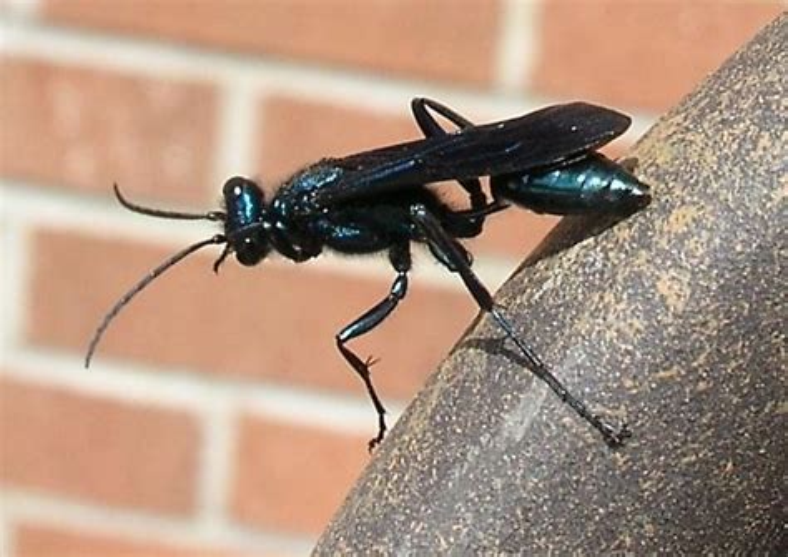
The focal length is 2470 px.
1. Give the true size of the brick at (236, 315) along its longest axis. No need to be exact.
Roughly 185 mm.
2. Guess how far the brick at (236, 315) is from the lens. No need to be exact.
Roughly 1075 mm.
